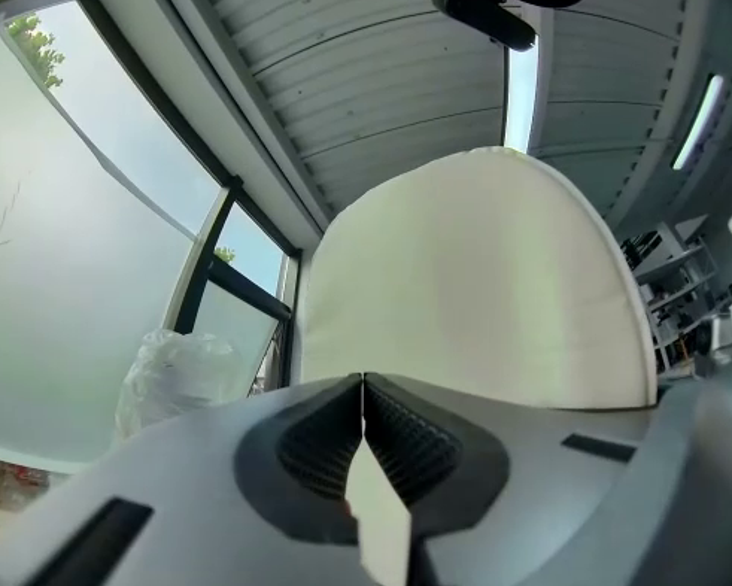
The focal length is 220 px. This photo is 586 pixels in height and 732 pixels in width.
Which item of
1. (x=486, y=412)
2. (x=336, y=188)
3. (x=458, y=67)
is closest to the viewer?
(x=486, y=412)

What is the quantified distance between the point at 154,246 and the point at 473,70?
2.09m

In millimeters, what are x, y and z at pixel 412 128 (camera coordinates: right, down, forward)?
(344, -1170, 1345)

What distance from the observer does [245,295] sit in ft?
4.43

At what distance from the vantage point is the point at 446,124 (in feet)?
4.29

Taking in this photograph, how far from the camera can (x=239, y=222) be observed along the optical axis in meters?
1.46

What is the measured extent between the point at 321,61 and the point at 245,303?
63.71 inches

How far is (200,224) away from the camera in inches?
43.10

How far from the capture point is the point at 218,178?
120.6 centimetres

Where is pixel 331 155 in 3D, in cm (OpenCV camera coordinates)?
(-26.2, -105.0, 151.6)

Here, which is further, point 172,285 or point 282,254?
point 282,254

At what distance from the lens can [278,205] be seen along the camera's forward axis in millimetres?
1571

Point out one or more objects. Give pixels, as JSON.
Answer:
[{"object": "large frosted window", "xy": [15, 251]}, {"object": "ribbed grey ceiling", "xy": [358, 43]}]

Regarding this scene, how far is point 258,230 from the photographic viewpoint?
1.69 meters

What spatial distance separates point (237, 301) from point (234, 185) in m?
0.78

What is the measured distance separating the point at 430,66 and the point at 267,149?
1.19m

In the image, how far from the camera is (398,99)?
45.15 inches

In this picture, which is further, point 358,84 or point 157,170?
point 358,84
